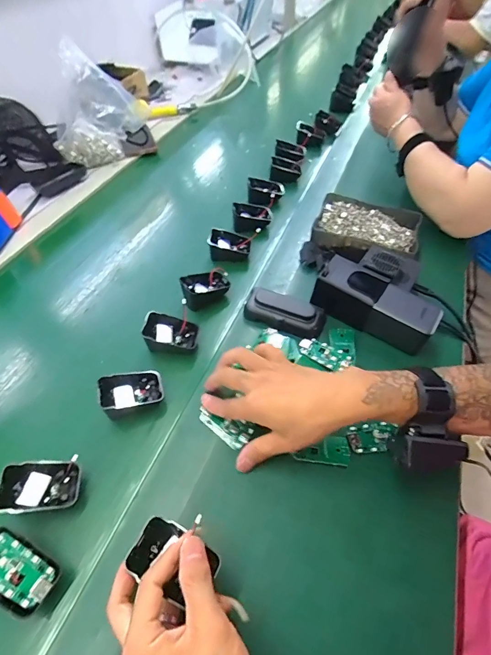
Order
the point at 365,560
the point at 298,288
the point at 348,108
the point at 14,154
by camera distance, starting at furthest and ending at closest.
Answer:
the point at 348,108
the point at 14,154
the point at 298,288
the point at 365,560

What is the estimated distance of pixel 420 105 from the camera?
74.1 cm

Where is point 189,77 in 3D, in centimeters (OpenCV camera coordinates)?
(-18.2, -81.2, 118.7)

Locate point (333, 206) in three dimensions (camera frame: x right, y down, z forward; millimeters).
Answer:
(151, -208, 626)

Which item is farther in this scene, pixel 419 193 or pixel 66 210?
pixel 66 210

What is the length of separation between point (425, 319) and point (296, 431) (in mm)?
228

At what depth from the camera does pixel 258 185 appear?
0.695 metres

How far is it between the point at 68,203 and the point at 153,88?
0.647m

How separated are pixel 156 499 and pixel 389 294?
360mm

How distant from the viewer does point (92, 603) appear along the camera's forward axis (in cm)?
30.0

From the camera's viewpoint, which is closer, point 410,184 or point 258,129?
point 410,184

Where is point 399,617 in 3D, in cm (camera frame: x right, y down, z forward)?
(13.1, 24.5, 30.9)

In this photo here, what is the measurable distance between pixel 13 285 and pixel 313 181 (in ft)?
2.053

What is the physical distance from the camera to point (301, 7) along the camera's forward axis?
1729mm

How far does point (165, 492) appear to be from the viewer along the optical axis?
0.361 meters

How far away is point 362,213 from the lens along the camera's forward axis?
0.617 metres

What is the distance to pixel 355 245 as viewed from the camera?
0.568 m

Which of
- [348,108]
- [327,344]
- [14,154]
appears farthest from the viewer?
[348,108]

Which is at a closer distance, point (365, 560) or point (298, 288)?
point (365, 560)

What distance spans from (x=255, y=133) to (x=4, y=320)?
112.6cm

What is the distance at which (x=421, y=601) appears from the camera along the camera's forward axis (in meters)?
0.317

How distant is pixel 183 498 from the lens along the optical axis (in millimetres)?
352

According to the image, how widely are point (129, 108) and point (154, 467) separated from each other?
0.715m
